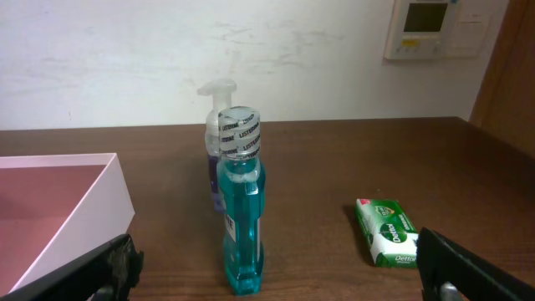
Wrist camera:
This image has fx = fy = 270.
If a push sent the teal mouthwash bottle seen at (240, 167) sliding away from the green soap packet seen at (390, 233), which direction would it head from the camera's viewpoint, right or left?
left

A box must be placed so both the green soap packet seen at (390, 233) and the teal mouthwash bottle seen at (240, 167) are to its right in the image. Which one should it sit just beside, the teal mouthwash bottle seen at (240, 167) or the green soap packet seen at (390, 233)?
the teal mouthwash bottle

